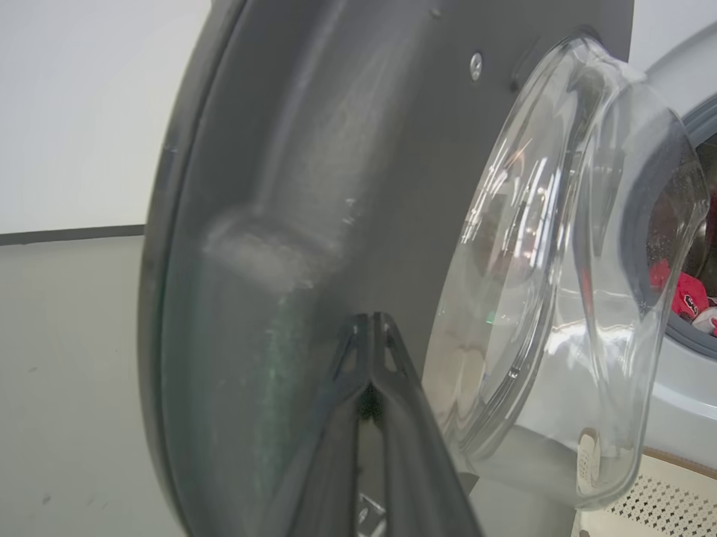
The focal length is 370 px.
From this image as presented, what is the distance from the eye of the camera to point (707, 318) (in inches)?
16.63

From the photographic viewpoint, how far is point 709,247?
0.626m

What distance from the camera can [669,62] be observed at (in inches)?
13.53

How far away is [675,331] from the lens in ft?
1.399

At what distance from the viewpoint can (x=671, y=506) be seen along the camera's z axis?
47.1 centimetres

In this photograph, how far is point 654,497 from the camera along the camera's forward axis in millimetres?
481

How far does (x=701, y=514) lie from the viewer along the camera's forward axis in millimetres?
447
